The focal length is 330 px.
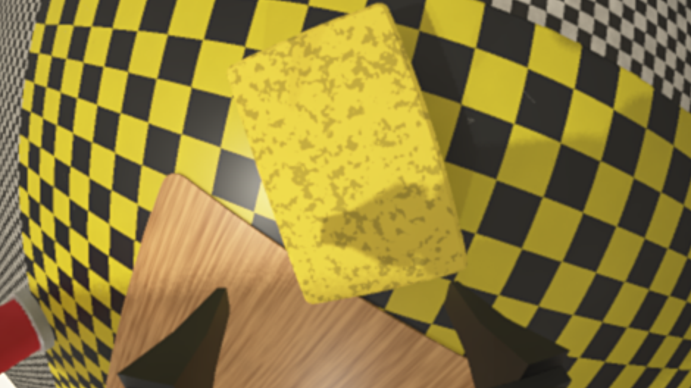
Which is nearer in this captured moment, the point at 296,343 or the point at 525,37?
the point at 525,37

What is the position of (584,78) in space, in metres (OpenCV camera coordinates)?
(0.128, -0.056, 0.134)

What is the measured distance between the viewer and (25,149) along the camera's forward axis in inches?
8.37

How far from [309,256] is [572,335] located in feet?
0.582

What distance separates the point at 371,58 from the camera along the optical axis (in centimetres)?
11.6

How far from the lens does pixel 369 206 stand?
12.9cm

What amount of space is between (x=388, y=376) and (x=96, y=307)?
26.2 centimetres

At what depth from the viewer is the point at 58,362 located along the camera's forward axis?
0.289 metres

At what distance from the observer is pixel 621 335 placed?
0.158 meters

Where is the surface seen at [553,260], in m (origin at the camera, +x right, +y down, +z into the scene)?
(0.117, 0.039, 0.157)

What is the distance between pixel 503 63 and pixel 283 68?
0.106 metres

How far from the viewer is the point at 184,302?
202mm

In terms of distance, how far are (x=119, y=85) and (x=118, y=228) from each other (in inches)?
4.17

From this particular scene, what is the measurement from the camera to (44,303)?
259 mm

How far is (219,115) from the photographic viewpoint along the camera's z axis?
17.0cm

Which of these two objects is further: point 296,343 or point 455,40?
point 296,343
